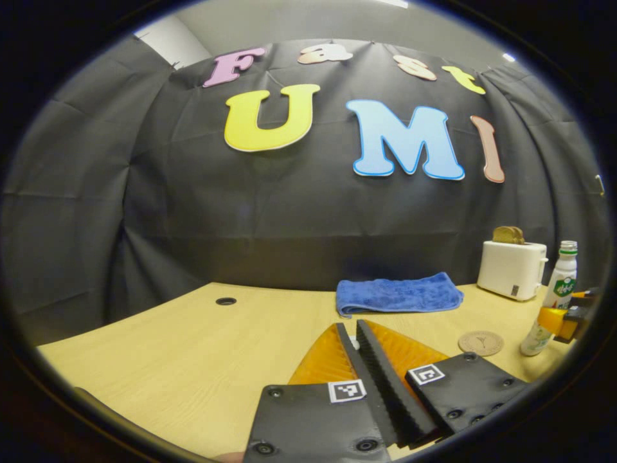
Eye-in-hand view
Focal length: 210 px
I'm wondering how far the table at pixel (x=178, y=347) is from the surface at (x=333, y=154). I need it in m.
0.664 m.
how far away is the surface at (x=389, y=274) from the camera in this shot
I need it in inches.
22.9 in.
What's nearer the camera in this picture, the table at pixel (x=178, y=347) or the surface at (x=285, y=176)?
The table at pixel (x=178, y=347).
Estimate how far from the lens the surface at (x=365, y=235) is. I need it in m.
0.572 m.
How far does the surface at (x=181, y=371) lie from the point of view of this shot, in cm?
17.6 cm.
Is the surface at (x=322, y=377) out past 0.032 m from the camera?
Yes.
